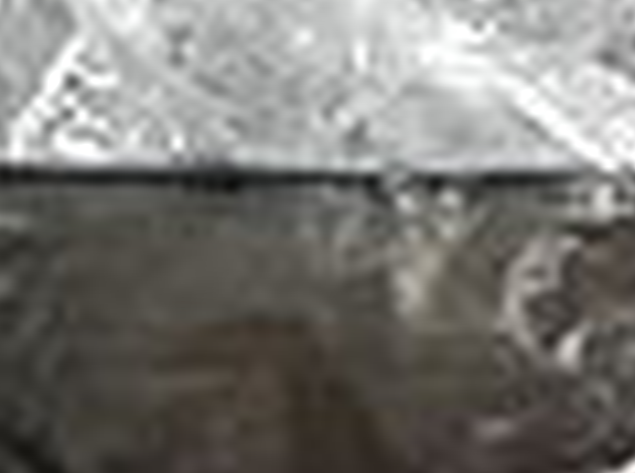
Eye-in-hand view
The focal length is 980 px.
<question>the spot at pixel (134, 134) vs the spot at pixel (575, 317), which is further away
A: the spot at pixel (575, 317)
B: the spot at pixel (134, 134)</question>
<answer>B: the spot at pixel (134, 134)</answer>
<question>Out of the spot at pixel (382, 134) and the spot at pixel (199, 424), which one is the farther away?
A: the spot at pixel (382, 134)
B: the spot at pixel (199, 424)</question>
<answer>A: the spot at pixel (382, 134)</answer>
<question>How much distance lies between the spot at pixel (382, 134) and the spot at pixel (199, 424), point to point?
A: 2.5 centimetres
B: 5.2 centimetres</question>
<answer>B: 5.2 centimetres</answer>
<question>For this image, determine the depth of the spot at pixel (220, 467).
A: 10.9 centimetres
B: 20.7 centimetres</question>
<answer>A: 10.9 centimetres</answer>
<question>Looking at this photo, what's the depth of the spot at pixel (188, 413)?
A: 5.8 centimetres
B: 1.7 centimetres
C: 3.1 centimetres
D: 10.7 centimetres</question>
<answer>D: 10.7 centimetres</answer>
